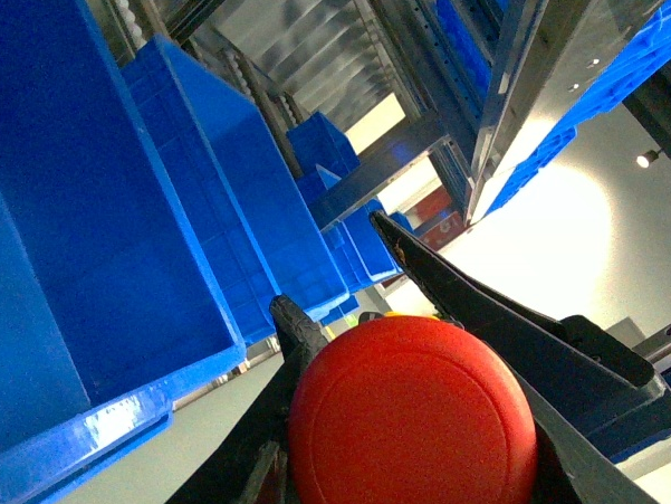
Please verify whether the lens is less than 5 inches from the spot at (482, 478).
yes
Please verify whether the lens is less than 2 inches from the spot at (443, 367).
no
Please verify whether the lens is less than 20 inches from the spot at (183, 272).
yes
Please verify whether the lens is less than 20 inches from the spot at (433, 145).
no
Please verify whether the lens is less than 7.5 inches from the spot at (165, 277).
no
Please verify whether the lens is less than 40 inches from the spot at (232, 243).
yes
